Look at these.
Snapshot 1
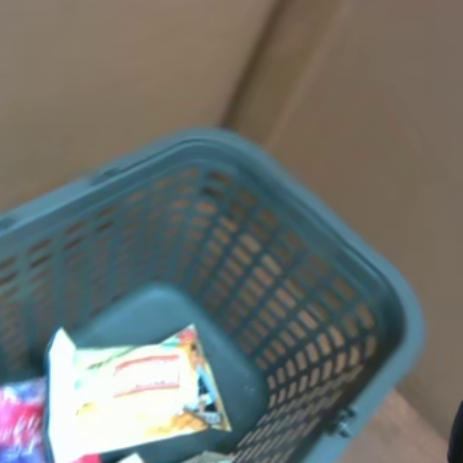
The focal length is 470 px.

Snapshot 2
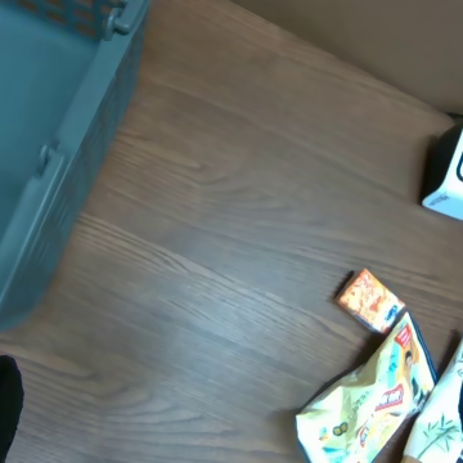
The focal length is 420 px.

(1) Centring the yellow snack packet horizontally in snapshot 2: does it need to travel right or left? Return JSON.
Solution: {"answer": "left"}
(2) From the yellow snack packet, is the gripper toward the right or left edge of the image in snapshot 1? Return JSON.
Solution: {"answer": "right"}
